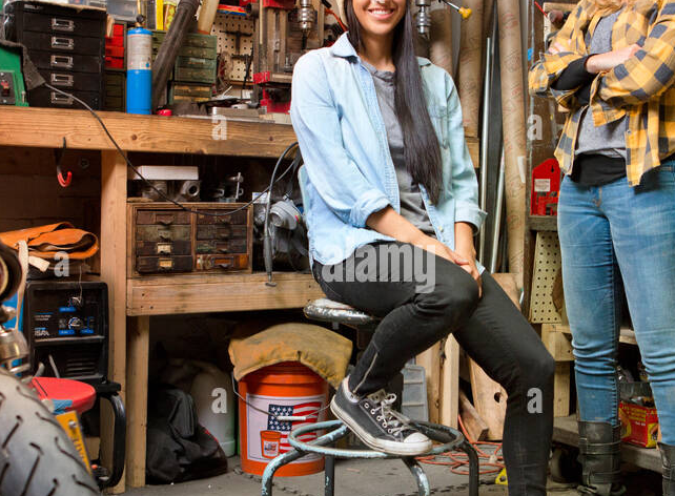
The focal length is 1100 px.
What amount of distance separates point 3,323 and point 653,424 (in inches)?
80.4

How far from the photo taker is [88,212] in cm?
427

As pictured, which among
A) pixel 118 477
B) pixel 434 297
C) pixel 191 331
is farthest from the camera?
pixel 191 331

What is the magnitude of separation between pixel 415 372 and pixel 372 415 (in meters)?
1.39

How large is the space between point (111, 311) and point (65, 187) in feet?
3.19

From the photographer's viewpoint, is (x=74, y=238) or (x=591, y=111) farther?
(x=74, y=238)

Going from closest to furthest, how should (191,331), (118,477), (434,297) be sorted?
1. (434,297)
2. (118,477)
3. (191,331)

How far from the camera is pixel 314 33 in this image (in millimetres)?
4632

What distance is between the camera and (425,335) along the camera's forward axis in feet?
8.27

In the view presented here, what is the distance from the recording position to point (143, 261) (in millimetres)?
3445

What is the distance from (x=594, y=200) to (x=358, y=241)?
684 millimetres

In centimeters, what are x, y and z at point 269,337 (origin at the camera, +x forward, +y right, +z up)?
(354, -22, -29)

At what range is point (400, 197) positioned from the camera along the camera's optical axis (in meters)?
2.74

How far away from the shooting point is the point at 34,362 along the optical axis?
3281mm

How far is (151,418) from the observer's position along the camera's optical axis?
3.64m

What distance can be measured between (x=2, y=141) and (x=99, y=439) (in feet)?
3.20

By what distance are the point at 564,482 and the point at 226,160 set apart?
185cm

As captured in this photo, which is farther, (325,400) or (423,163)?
(325,400)

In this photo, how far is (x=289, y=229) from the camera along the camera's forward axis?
369 centimetres

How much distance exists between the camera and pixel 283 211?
3670mm

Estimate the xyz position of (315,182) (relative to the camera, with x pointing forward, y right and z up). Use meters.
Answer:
(2.70, -0.05, 0.16)

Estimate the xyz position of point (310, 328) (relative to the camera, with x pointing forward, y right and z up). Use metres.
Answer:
(3.63, -0.09, -0.27)

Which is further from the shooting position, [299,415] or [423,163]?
[299,415]
